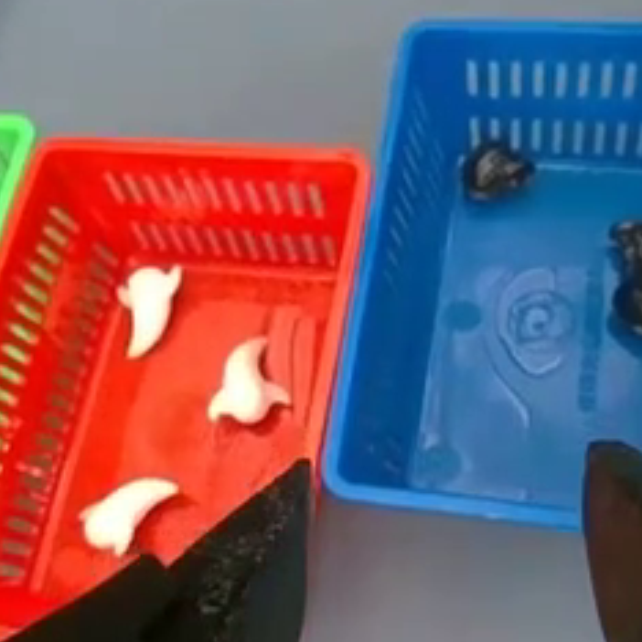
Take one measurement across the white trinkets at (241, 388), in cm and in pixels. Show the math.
Real size: about 2.4 cm
Edges: (228, 356), (255, 422)
Apparent size = sqrt((255 - 228)^2 + (422 - 356)^2) = 71 px
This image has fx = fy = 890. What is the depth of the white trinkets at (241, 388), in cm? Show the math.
Distance from the camera = focal length * real size / apparent size = 890 * 2.4 / 71 = 30.1 cm
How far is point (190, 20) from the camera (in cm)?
37.3
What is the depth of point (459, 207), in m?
0.311
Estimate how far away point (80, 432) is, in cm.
30.2
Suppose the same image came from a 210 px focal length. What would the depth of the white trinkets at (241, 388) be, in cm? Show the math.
Distance from the camera = focal length * real size / apparent size = 210 * 2.4 / 71 = 7.1 cm
